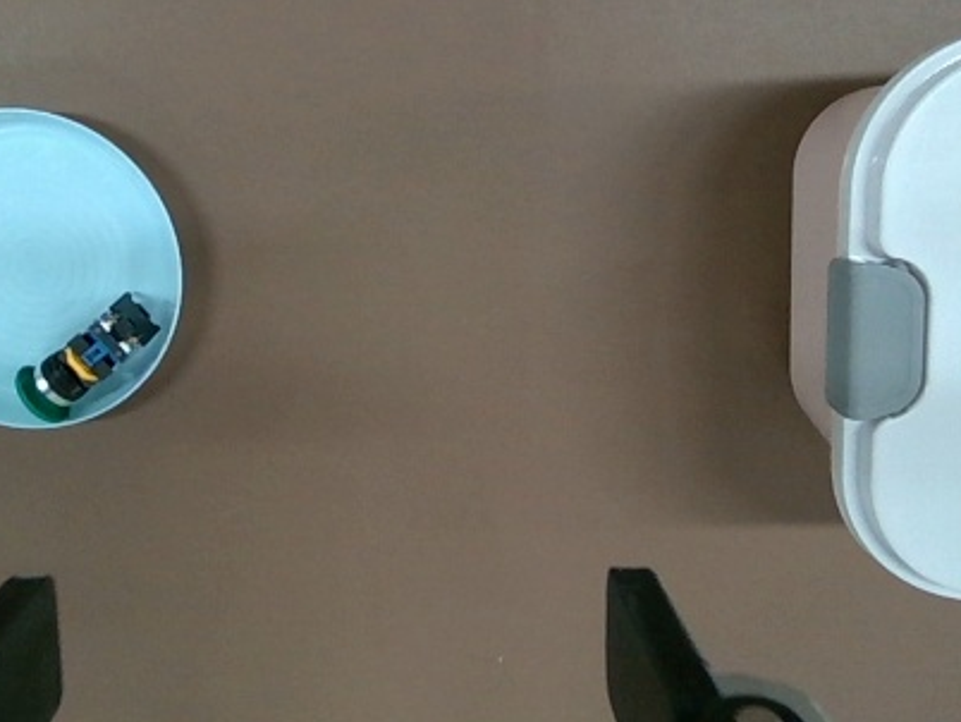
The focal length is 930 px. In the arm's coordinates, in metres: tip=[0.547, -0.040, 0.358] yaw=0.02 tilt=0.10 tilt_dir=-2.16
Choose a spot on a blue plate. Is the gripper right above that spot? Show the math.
Blue plate: pixel (15, 221)
Where the gripper would land: (417, 235)
Offset right in the image ≈ -0.234 m
Offset up in the image ≈ 0.009 m
Image right, in the arm's axes = (cos(yaw), sin(yaw)) = (cos(0.02), sin(0.02)) = (1.000, 0.020)
Image up, in the arm's axes = (-sin(yaw), cos(yaw)) = (-0.020, 1.000)
Move = offset right × image right + offset up × image up = -0.234 × (1.000, 0.020) + 0.009 × (-0.020, 1.000) = (-0.234, 0.004) m
Target = tip + move = (0.547, -0.040) + (-0.234, 0.004) = (0.313, -0.036) m
Length of the move = √((-0.234)² + 0.004²) = 0.234 m
Lined up (within 0.02 m)? 0.234 ≥ 0.02, so no
